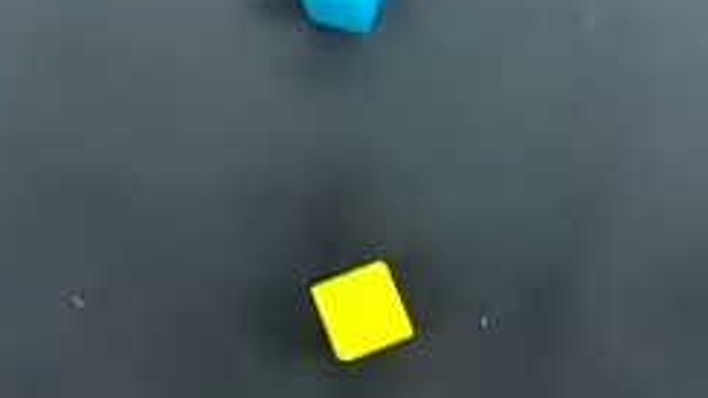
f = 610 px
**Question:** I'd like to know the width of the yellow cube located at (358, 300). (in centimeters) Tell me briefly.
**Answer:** Approximately 3.0cm.

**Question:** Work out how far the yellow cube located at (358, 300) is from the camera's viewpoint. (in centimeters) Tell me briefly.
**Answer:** 22.9cm from the camera.

